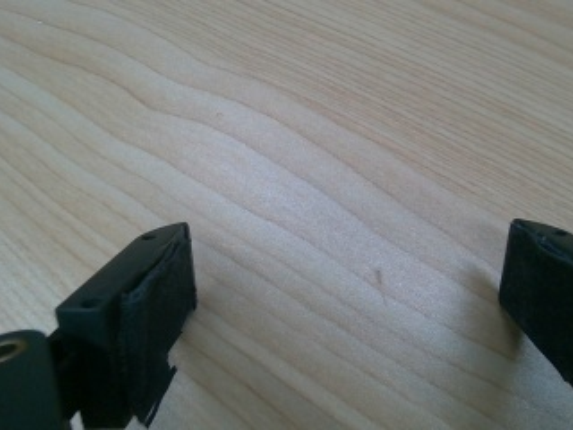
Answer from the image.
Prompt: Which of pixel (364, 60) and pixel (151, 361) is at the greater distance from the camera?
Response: Pixel (364, 60) sits farther back.

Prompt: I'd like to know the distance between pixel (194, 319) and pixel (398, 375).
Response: It comes to 0.052 metres.

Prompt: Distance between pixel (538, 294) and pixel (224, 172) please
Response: roughly 0.089 metres

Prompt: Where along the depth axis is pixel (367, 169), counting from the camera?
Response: It's roughly 0.120 metres from the lens.

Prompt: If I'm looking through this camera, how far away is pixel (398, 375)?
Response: It's about 0.091 metres away.

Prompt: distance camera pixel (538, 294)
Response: About 0.072 metres.

